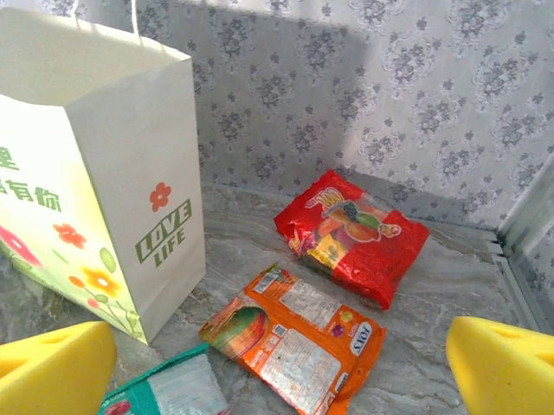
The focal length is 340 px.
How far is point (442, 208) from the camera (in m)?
0.565
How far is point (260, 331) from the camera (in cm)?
34.8
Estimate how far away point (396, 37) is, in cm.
41.8
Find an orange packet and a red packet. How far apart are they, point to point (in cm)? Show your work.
Orange packet: at (294, 336), depth ≈ 34.7 cm
Red packet: at (351, 233), depth ≈ 42.2 cm
Offset across the image ≈ 12.5 cm
Depth offset = 42.2 - 34.7 = 7.5 cm
Distance = sqrt(offset across the image^2 + depth offset^2) = sqrt(12.5^2 + 7.5^2) = 14.6 cm
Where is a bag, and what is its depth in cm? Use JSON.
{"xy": [95, 156], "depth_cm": 21.0}
